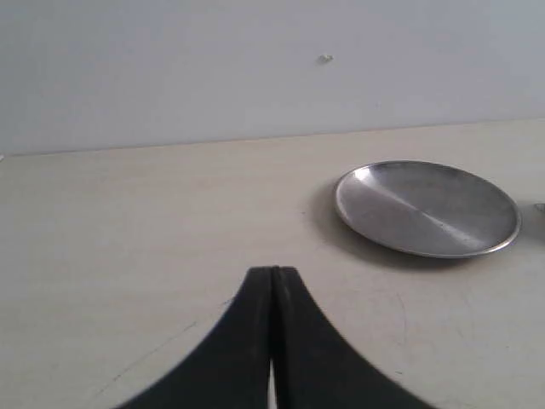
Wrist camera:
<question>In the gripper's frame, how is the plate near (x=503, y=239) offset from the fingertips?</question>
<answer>right by 23.3 cm, down by 12.8 cm, forward by 28.1 cm</answer>
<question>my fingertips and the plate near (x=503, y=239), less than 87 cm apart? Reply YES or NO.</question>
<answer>YES</answer>
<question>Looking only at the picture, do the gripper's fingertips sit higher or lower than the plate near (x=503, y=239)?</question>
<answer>lower</answer>
